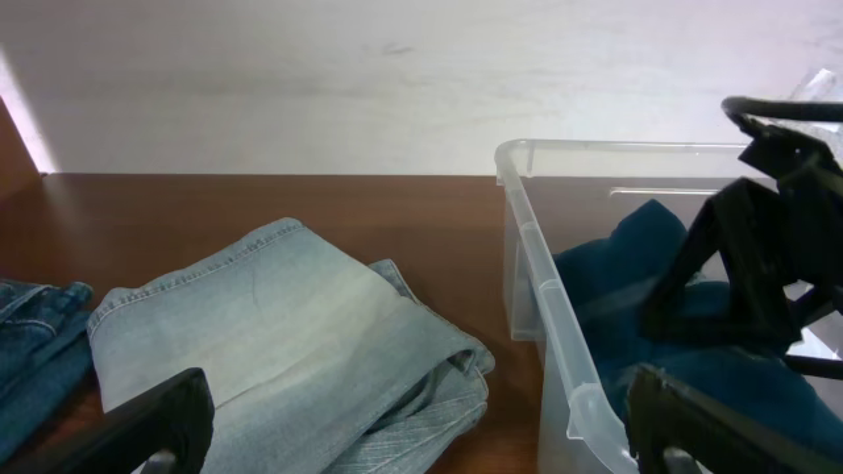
[request] How far to the side of the end effector does the light-blue denim garment at <344, 373> lie? (in cm) Answer in JSON. Count right as positive.
[reply] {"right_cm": -4.8}
[request] Tell me if the dark blue garment at <613, 269> is further right than the fingers. Answer in JSON.
[reply] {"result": true}
[request] How far ahead of the fingertips is the dark blue garment at <613, 269>, measured along the gripper's pointing direction? (in cm) Answer in JSON.
[reply] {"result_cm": 18.5}
[request] tcp to the light-blue denim garment at <344, 373> along the approach axis, how far
(in cm) Answer in JSON.
[reply] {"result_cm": 13.0}
